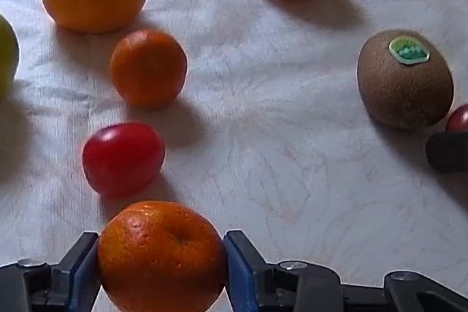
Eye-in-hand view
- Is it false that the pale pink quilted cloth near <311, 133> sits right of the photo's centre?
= no
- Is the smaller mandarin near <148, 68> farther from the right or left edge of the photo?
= right
